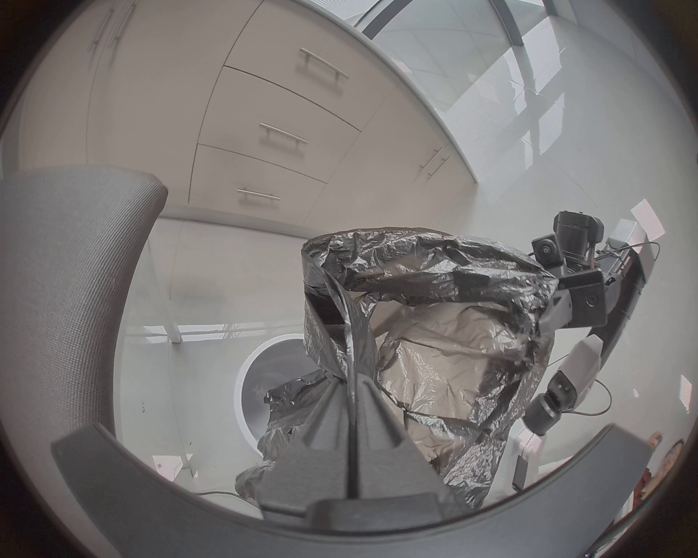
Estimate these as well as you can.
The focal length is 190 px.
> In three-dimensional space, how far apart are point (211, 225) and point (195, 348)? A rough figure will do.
19 inches
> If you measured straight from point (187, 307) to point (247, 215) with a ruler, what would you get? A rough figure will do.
15 inches
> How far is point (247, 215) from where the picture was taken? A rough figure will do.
25 inches
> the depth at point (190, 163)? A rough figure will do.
15 inches
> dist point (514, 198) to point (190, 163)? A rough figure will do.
56 inches
